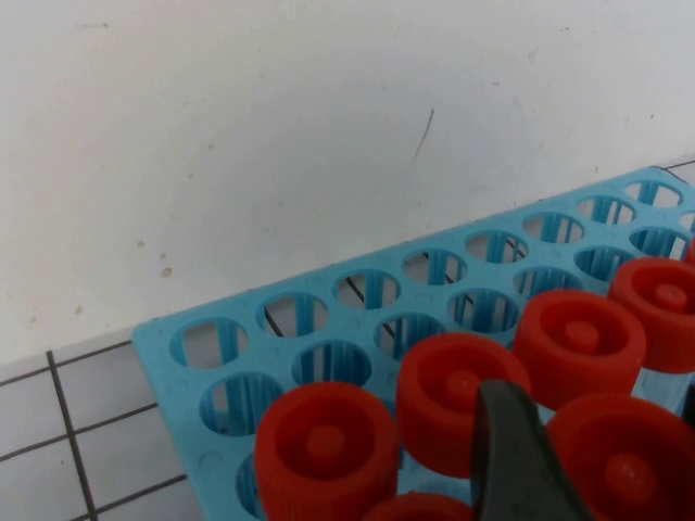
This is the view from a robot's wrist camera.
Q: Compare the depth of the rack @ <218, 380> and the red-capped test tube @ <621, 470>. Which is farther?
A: The more distant is the rack.
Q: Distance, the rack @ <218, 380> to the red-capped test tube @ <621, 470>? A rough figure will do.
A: Around 14 cm, point to point.
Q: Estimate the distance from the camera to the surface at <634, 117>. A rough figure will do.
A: It's about 42 cm away.
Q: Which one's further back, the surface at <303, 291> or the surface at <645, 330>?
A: That would be the surface at <303, 291>.
